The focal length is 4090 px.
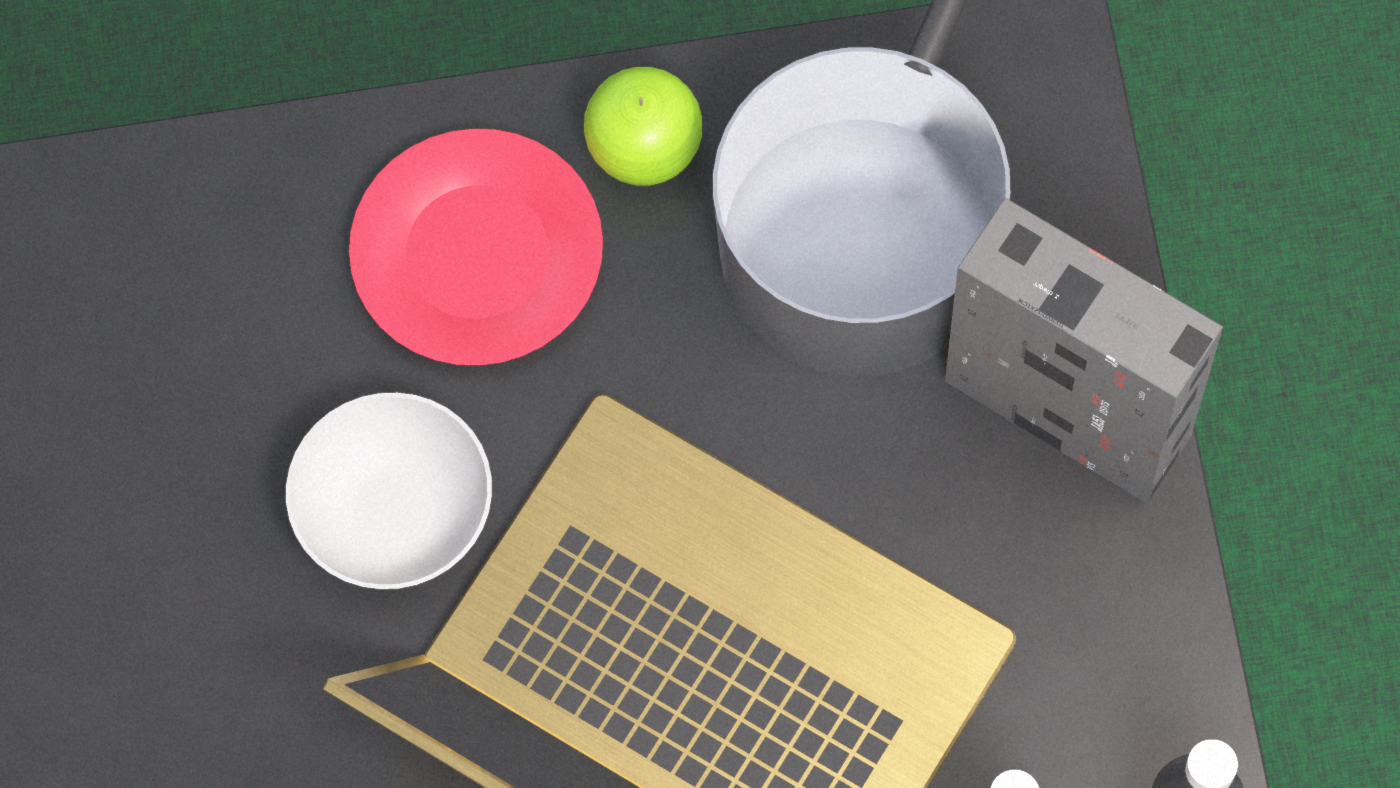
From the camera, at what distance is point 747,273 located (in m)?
2.73

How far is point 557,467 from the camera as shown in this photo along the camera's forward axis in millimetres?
2791

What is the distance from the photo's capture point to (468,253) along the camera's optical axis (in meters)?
2.85

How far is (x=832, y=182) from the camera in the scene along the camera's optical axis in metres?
2.87

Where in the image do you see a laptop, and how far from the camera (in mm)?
(685,638), 2749 mm

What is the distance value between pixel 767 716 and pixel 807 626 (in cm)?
6.8

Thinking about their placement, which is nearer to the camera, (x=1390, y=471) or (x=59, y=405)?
(x=59, y=405)

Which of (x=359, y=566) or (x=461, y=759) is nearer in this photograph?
(x=461, y=759)

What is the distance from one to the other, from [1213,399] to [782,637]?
990 mm

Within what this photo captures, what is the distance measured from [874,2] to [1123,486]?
1.08 m

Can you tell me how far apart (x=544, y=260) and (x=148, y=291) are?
277 mm

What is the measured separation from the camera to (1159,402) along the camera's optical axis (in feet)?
8.54

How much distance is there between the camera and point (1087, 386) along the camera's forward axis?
2657 millimetres

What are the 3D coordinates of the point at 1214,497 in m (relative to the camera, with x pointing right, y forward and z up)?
(0.454, 3.609, -0.091)

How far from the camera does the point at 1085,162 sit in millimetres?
2871

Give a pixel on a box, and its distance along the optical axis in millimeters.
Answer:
(1078, 350), 2610 millimeters

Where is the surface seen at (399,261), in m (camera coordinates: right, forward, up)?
(-0.210, 2.850, 0.092)

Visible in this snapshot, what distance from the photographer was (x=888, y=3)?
3.77m

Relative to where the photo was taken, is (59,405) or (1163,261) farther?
(1163,261)
